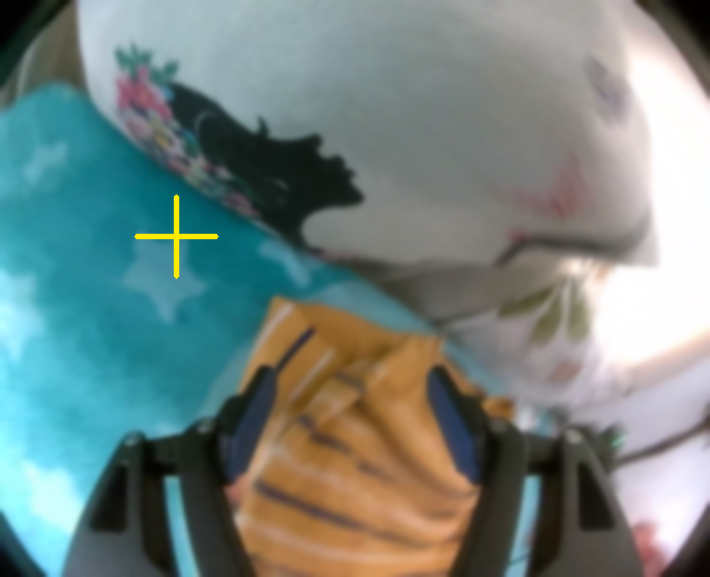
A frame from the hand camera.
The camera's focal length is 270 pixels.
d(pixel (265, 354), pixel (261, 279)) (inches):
2
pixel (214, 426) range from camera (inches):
3
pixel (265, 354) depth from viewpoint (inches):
6
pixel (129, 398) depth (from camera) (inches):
4
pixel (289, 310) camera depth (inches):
7
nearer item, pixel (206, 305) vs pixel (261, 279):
pixel (206, 305)
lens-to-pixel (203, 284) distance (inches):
6
